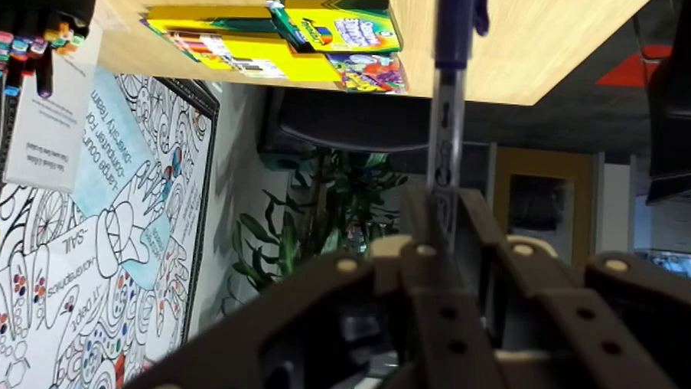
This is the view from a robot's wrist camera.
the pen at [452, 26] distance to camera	14 centimetres
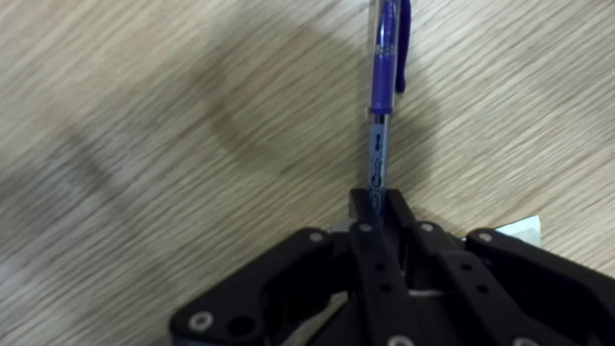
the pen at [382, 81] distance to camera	14 centimetres
